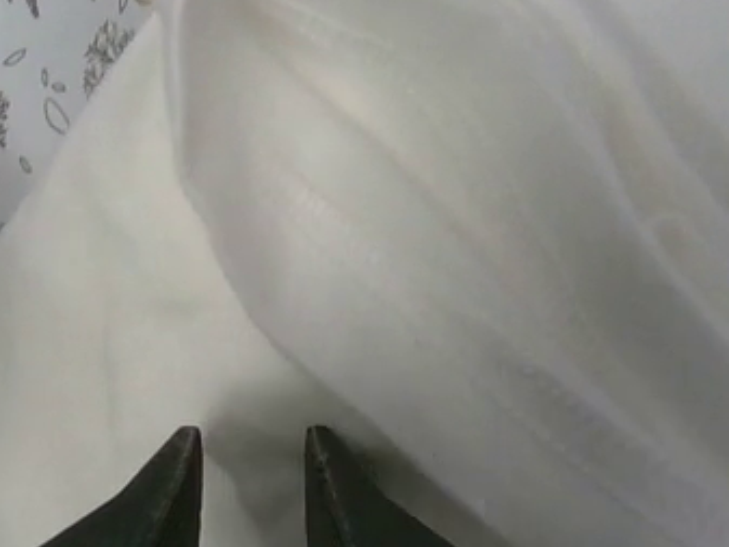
[INFO] nearest to cam (the spot at pixel column 676, row 130|the spot at pixel column 24, row 135): the spot at pixel column 676, row 130
[INFO] the spot at pixel column 72, row 109 range from camera: 18 cm
[INFO] distance between the spot at pixel column 505, row 122 and the spot at pixel column 595, row 223: 2 cm
[INFO] the spot at pixel column 165, row 135 distance from viewpoint: 17 cm
[INFO] distance between the spot at pixel column 72, row 109 and the spot at pixel column 676, row 130: 12 cm
[INFO] deeper of the spot at pixel column 595, row 223 and the spot at pixel column 122, row 325: the spot at pixel column 122, row 325
